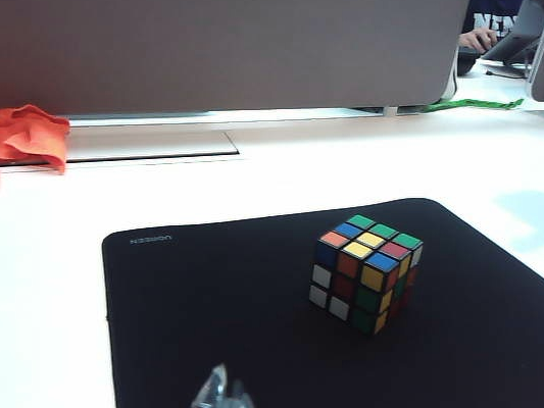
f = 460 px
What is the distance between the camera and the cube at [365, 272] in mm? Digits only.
311
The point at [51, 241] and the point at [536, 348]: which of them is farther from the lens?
point at [51, 241]
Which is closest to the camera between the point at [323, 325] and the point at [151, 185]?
point at [323, 325]
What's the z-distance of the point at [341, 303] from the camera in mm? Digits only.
333
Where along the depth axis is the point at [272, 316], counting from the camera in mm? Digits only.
337
